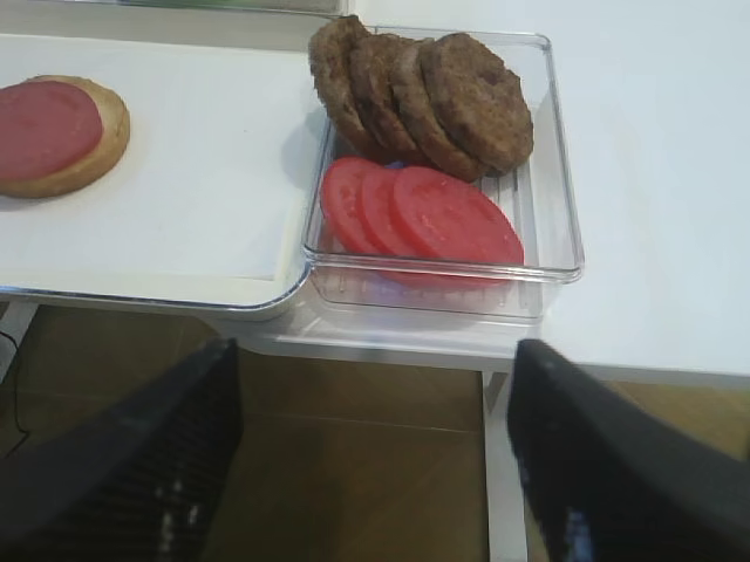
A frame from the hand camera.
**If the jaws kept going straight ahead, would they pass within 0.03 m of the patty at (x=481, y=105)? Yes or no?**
No

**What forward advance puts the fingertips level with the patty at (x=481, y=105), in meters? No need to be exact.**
Estimated 0.24 m.

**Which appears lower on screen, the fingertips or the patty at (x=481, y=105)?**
The fingertips are lower in the image.

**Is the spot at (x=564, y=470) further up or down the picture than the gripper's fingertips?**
The spot at (x=564, y=470) is further down in the picture.

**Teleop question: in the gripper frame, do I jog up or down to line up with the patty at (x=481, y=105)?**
You'd move up.

